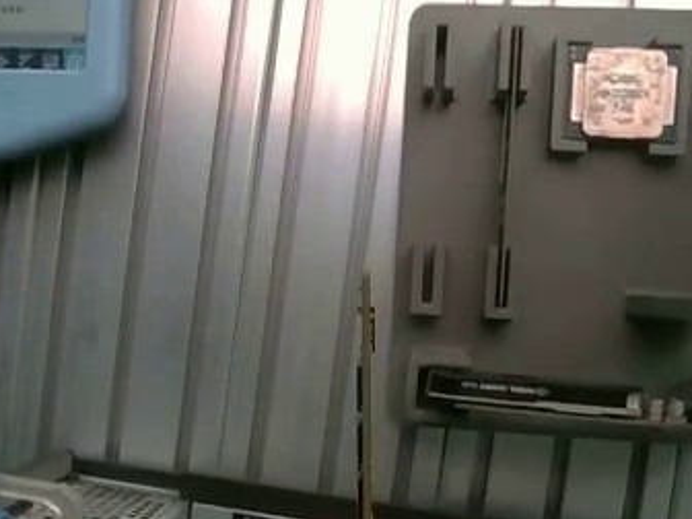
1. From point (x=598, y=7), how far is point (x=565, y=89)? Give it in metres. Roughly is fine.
0.05
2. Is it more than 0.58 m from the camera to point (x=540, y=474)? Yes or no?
no
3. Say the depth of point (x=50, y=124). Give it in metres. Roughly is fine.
0.41
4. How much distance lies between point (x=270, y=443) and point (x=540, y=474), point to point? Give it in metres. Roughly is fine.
0.14
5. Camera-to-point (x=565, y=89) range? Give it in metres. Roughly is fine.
0.41
